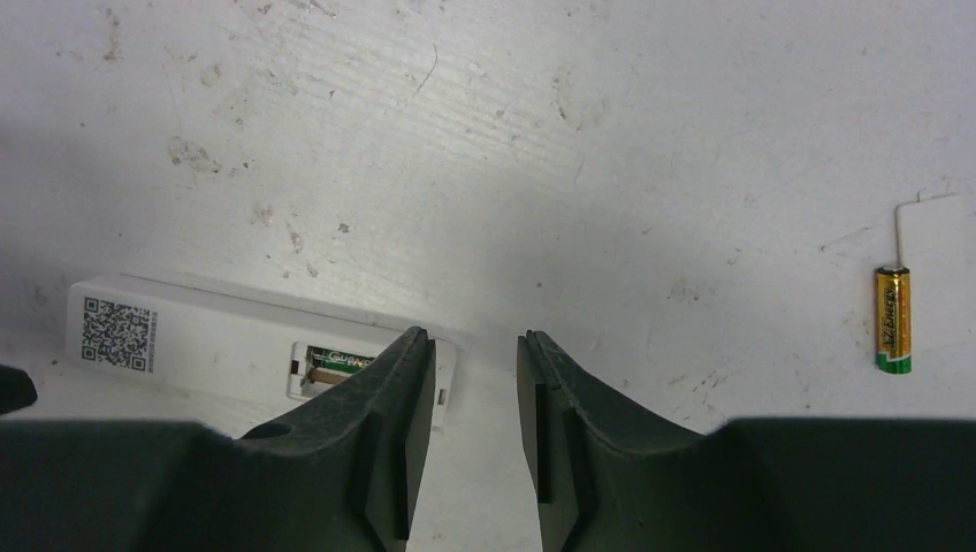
Query: Drag the seated battery at (341, 359) horizontally toward the nearest side edge of the frame. Which of its sides is at the front, right or left?
Result: Left.
Query: When laying out callouts, which side of the copper-gold loose battery at (892, 319), right or left, is farther from the gripper?
Result: Right.
Query: Of two statements, 'the copper-gold loose battery at (892, 319) is left of the centre' and 'the copper-gold loose battery at (892, 319) is right of the centre', which is false, the second or the first?
Result: The first.
Query: If only the right half of the picture were kept, would the seated battery at (341, 359) be cropped out?
Result: Yes.
